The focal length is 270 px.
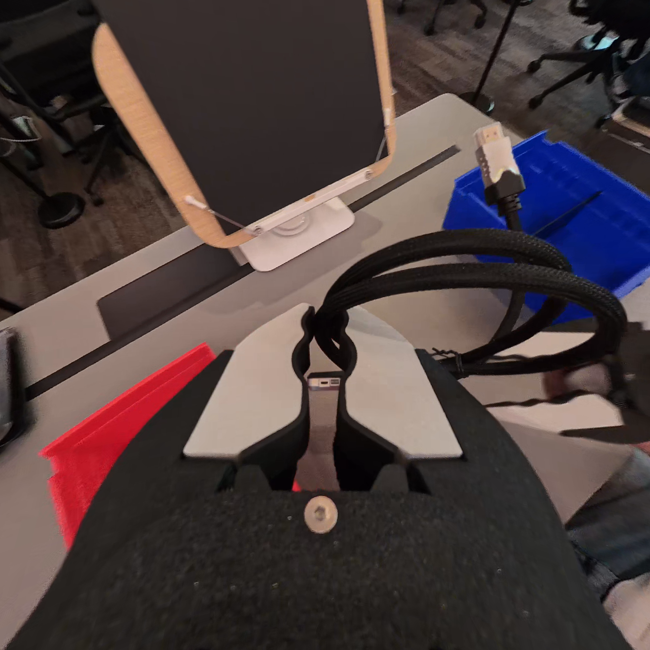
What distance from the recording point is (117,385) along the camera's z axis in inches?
17.37

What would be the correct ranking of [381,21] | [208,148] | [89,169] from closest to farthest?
[208,148], [381,21], [89,169]

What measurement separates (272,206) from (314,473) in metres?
0.381

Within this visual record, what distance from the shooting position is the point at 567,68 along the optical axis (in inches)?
72.14

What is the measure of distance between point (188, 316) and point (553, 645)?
52.8cm

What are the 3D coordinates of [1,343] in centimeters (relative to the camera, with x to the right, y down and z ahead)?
(-53.6, 3.0, 45.1)

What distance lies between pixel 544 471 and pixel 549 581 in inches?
17.74

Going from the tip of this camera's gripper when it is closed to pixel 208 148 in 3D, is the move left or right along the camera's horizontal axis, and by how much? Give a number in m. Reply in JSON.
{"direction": "left", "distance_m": 0.139}

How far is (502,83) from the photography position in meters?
1.808

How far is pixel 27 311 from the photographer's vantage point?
1.641 ft

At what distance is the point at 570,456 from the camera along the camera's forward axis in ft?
1.241

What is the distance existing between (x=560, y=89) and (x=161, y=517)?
278.5 centimetres

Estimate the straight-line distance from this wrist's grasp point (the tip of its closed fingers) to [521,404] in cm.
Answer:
21.1

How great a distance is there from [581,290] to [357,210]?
535 mm

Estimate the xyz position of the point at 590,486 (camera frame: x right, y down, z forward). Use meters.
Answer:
(0.354, 0.215, 0.364)

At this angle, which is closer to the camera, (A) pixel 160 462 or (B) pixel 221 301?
(A) pixel 160 462

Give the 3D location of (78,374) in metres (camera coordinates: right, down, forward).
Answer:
(-0.408, 0.081, 0.450)

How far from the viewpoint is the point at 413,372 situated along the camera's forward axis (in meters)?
0.085

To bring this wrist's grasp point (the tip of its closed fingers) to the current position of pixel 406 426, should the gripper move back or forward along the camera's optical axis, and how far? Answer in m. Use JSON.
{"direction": "back", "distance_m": 0.074}

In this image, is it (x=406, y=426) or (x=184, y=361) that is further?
(x=184, y=361)

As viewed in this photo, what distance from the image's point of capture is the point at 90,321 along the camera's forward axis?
487mm

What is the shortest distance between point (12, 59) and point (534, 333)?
181.4 centimetres

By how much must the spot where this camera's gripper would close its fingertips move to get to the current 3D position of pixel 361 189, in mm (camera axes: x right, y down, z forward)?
(79, -280, 442)

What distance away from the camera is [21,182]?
1.626 m

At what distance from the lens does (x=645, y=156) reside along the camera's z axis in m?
1.093

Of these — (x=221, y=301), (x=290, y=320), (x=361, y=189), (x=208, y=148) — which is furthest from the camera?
(x=361, y=189)
